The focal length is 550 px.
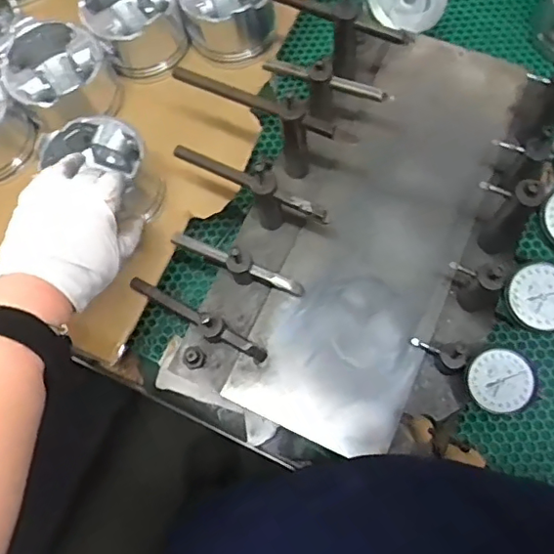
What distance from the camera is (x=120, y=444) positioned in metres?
1.20

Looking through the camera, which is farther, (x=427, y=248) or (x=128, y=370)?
(x=128, y=370)

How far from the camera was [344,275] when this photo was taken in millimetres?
519

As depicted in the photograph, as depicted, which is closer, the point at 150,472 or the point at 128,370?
the point at 128,370

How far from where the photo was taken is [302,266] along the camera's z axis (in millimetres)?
520

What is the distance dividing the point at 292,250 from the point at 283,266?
0.057 feet

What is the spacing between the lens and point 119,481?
1208 millimetres

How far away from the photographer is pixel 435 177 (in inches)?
21.31

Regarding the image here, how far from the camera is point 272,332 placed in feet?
1.66

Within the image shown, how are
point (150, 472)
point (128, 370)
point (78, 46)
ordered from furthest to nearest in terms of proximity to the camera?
point (150, 472) → point (128, 370) → point (78, 46)

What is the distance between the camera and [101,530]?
1203 millimetres

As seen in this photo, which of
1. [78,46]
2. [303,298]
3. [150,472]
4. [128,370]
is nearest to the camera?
[303,298]

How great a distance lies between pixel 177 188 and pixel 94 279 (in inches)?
7.10

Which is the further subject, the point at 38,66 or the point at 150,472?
the point at 150,472

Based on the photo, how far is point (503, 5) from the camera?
2.635 feet

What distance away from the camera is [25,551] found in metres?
1.16

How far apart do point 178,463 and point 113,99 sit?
844 mm

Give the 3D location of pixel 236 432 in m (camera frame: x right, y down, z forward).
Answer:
(-0.043, 0.167, 0.613)

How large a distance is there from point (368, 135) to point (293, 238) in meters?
0.14

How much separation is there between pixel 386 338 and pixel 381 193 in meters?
0.15

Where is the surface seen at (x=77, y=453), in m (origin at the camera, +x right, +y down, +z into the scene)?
(-0.415, 0.366, 1.190)

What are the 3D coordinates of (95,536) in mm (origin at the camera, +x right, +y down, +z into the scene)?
(-377, 538, 1198)

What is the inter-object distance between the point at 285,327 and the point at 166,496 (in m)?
0.86
